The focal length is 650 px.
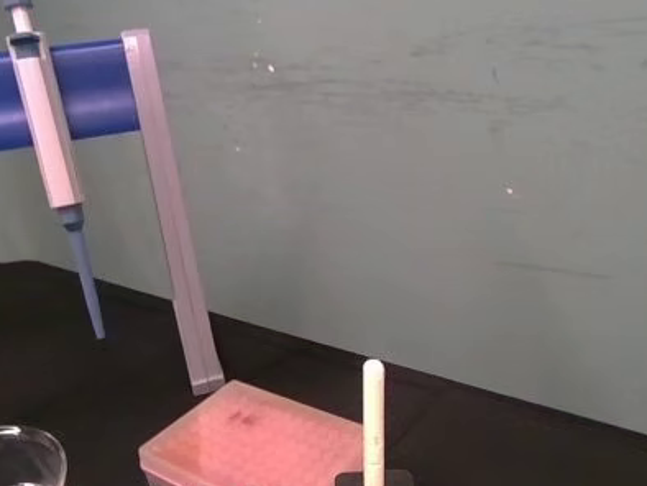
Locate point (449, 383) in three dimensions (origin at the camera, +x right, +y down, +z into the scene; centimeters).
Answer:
(9.7, 10.8, 49.5)

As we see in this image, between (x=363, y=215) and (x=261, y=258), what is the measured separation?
211 millimetres

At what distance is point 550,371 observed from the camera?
764 millimetres

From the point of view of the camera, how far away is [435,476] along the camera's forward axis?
0.40m

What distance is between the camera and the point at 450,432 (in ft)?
1.45

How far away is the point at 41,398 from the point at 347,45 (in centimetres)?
50.3

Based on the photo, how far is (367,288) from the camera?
88.8cm

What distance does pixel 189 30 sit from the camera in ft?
2.97

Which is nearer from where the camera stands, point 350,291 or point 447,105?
point 447,105

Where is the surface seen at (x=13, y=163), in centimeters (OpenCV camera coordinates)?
(-62.8, -16.1, 132.1)

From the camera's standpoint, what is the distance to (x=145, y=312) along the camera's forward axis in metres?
0.66

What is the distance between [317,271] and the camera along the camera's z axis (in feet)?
3.05

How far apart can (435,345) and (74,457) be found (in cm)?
51.3

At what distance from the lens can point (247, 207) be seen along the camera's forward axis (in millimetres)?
965

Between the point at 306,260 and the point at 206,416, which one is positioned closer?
the point at 206,416

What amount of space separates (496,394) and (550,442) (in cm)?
6.2

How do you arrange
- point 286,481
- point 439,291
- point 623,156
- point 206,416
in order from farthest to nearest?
1. point 439,291
2. point 623,156
3. point 206,416
4. point 286,481

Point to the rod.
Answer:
(373, 429)
